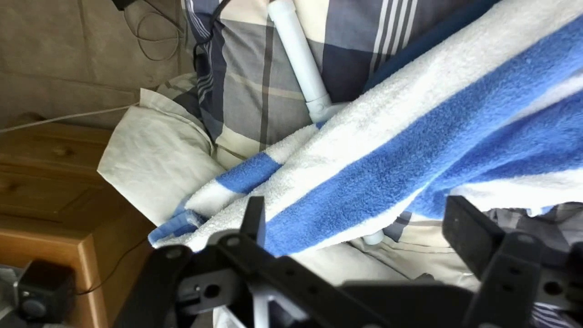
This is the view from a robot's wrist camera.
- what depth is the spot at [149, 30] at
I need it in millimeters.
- Approximately 1084 mm.
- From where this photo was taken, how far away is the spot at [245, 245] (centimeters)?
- The spot at [245, 245] sits about 11.2 cm away.
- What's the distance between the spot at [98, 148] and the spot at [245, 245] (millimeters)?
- I'd say 1123 mm.
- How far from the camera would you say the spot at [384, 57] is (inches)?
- The depth is 16.0 in.
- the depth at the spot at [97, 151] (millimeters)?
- About 1037 mm.
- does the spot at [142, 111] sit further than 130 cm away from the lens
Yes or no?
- no
